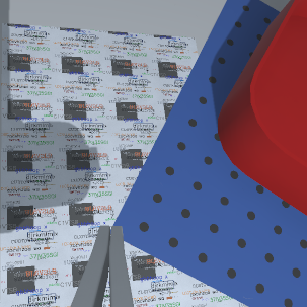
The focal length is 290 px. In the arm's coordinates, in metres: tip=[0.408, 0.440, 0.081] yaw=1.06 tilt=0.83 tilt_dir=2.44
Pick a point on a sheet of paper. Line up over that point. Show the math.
Sheet of paper: pixel (83, 170)
Where the gripper would land if lowered straight down: (97, 249)
Error right in the image ~ -0.016 m
Error up in the image ~ 0.071 m
Image right, in the arm's axes = (cos(yaw), sin(yaw)) = (cos(1.06), sin(1.06)) = (0.489, 0.872)
Image up, in the arm's axes = (-sin(yaw), cos(yaw)) = (-0.872, 0.489)
Move = error right * image right + error up * image up = -0.016 * (0.489, 0.872) + 0.071 * (-0.872, 0.489) = (-0.070, 0.021) m
New position = tip + move = (0.408, 0.440) + (-0.070, 0.021) = (0.338, 0.461) m
Distance to move = sqrt((-0.070)**2 + 0.021**2) = 0.073 m
Lined up to begin with (within 0.02 m)? 0.073 >= 0.02, so no
